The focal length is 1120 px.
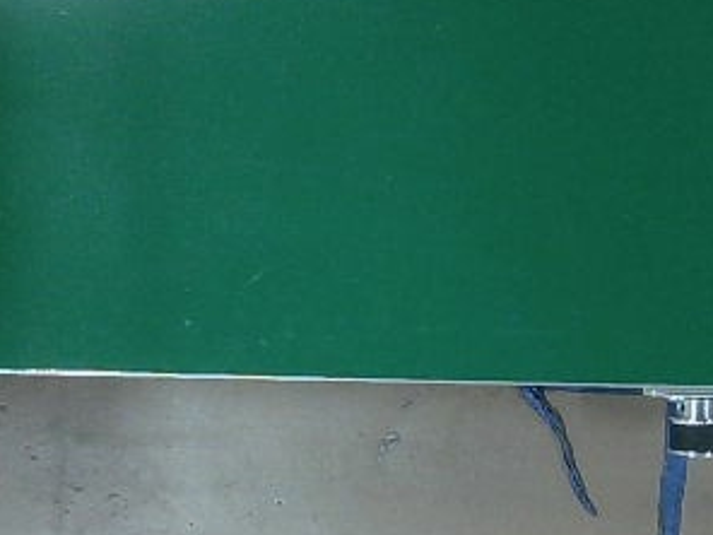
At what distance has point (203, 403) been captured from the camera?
470 millimetres

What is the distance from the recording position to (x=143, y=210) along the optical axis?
0.40 metres

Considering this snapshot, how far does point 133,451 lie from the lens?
0.47 meters

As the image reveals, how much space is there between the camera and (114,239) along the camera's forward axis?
404 millimetres

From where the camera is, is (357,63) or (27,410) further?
(27,410)

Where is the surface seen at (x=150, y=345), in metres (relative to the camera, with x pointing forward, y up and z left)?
(0.399, -0.028, 0.071)

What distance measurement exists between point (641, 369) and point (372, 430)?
0.13 metres

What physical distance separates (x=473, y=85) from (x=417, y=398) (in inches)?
5.31

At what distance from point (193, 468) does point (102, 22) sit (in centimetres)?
17.8

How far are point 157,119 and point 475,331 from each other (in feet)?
0.43

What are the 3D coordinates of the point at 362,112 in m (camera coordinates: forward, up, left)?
(0.394, 0.053, -0.003)

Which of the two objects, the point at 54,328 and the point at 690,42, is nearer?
the point at 690,42

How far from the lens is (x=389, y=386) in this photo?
0.46 m

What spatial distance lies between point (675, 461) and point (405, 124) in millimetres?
176

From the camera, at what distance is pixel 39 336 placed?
0.41m

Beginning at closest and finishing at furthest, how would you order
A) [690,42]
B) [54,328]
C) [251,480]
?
[690,42]
[54,328]
[251,480]

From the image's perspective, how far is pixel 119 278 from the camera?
1.321ft

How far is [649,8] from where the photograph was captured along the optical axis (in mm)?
381

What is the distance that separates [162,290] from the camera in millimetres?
400

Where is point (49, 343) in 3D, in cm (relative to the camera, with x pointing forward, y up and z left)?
(40.4, -2.7, 10.5)

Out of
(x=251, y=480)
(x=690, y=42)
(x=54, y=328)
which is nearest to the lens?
(x=690, y=42)

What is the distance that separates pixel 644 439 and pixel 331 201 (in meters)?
0.16

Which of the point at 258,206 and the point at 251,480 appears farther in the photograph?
the point at 251,480
